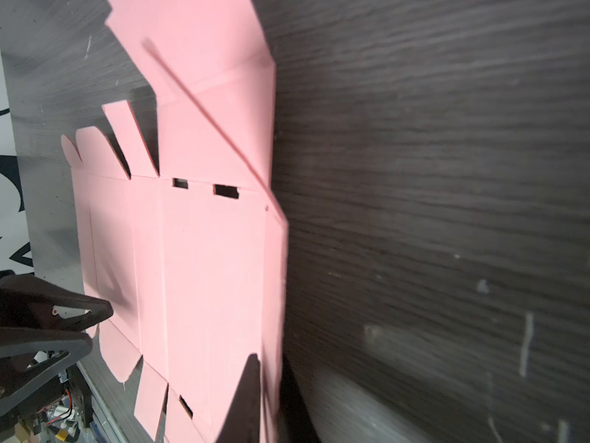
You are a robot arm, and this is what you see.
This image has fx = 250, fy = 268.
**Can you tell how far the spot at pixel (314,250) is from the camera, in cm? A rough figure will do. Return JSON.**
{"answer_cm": 10}

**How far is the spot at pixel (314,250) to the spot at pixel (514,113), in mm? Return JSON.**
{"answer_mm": 66}

